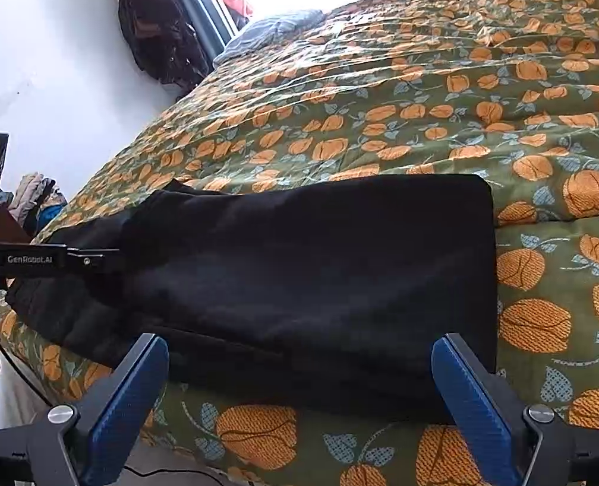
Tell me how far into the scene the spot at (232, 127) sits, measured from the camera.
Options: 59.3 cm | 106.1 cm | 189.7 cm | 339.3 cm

59.3 cm

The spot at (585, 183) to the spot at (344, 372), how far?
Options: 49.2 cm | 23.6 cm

23.6 cm

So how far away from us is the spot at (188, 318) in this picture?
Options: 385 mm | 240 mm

240 mm

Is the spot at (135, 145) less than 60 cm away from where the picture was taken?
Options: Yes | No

No

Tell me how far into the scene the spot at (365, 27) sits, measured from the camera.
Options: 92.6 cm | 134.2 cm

92.6 cm

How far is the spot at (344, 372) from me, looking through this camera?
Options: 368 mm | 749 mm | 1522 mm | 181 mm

181 mm

